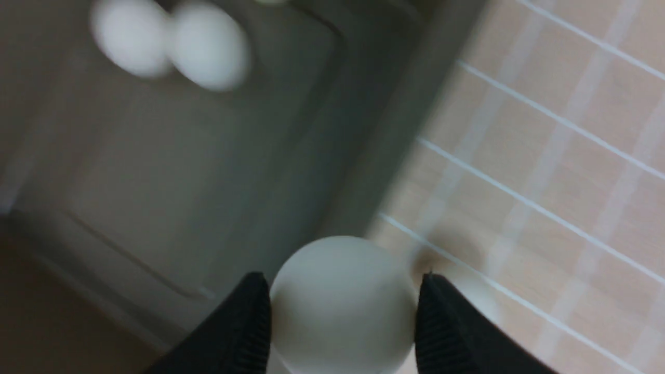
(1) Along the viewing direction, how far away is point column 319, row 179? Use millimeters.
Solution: Approx. 265 mm
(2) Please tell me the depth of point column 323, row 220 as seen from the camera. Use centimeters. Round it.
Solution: Approx. 26 cm
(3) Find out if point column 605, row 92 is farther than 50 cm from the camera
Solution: No
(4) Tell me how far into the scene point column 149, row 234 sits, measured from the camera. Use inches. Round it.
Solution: Approx. 11 in
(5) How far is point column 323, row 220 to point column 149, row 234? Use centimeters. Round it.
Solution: Approx. 10 cm
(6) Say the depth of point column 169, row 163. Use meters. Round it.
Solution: Approx. 0.28 m
